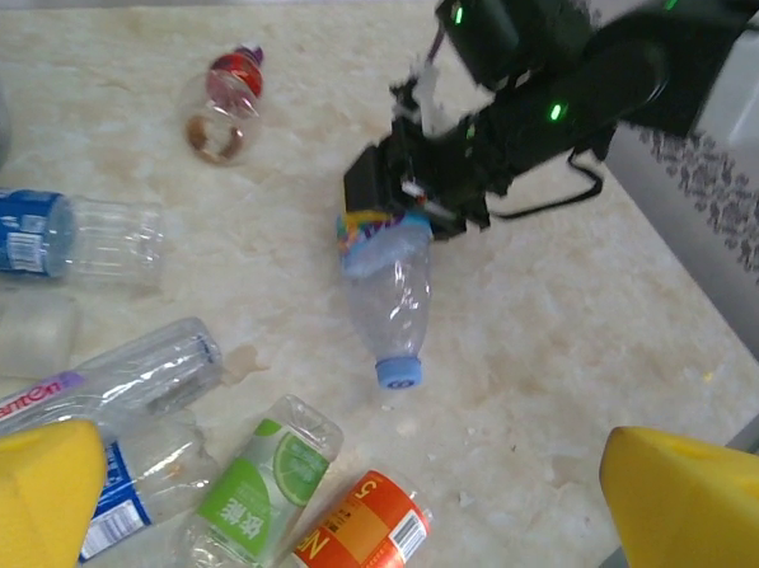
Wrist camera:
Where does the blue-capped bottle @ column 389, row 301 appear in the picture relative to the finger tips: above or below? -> above
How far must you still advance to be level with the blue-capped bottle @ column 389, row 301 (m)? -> about 0.258 m
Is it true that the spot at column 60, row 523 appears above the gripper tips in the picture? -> no
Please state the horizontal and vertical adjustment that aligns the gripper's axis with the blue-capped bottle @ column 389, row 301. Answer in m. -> right 0.028 m, down 0.117 m
